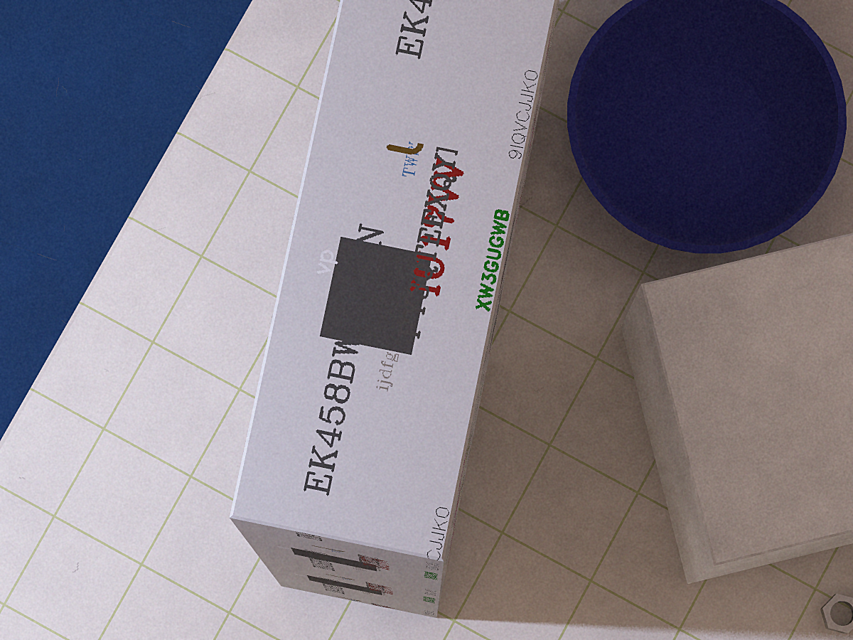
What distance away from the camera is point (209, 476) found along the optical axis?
105.2 cm

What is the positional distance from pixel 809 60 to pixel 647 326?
0.138m

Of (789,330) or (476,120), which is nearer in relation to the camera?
(476,120)

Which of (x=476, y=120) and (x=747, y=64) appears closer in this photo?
(x=476, y=120)

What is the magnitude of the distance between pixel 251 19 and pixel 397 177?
0.322 m

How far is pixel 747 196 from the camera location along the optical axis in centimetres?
106.2

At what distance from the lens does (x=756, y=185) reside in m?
1.063

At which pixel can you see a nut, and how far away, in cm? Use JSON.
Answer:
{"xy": [827, 616], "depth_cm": 103.8}

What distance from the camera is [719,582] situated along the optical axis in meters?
1.046

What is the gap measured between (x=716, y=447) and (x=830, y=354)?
0.163ft

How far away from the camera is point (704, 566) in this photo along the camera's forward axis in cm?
97.8

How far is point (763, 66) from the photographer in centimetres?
106.7

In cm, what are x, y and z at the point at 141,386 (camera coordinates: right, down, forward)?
(-10.5, 2.4, 105.7)

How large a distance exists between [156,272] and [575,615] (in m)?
0.199

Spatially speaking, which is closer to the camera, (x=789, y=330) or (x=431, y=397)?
(x=431, y=397)

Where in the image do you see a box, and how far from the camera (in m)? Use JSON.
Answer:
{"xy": [392, 296], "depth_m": 0.766}

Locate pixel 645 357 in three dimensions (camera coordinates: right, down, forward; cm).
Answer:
(7.7, 1.3, 100.3)

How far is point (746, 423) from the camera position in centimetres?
95.7

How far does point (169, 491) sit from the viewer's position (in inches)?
41.37
